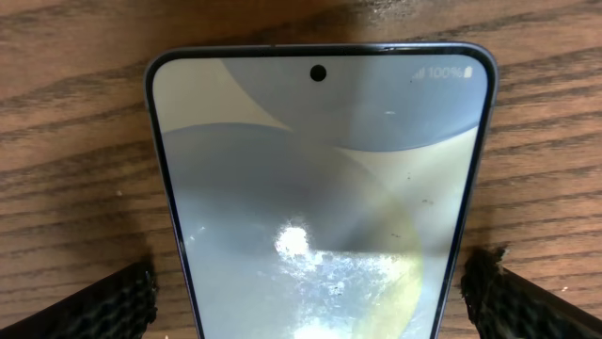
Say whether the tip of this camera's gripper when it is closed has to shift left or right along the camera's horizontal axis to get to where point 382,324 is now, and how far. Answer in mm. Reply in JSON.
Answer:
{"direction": "right", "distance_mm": 26}

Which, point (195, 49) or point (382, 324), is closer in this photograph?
point (195, 49)

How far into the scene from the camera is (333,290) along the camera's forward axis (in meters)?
0.09

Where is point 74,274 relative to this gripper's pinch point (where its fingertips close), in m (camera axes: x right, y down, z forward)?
(-0.072, 0.000, 0.001)

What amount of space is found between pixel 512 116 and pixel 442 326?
0.245 feet

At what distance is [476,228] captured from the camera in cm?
8.9

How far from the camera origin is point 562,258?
3.69 inches

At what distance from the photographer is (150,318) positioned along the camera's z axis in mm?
95

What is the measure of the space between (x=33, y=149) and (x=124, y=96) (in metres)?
0.03

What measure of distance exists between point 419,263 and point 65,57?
10.2 cm

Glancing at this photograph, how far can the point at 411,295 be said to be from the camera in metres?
0.09

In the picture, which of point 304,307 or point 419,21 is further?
point 304,307

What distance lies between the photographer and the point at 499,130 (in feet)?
0.25

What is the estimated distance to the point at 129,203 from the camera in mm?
86

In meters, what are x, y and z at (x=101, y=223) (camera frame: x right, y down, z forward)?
(-0.059, 0.016, 0.089)

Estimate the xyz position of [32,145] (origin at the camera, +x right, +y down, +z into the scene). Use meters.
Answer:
(-0.070, -0.006, 0.079)

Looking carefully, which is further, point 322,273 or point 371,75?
point 322,273

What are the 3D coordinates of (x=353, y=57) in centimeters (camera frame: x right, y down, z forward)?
(1.0, -2.3, 6.2)

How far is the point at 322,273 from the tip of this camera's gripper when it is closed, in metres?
0.01

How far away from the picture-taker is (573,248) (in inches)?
3.63

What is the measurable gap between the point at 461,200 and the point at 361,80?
3.9 centimetres

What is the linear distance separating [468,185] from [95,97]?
0.307 ft

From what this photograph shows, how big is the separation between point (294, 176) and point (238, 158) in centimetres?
1.4

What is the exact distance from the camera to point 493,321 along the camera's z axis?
0.07m
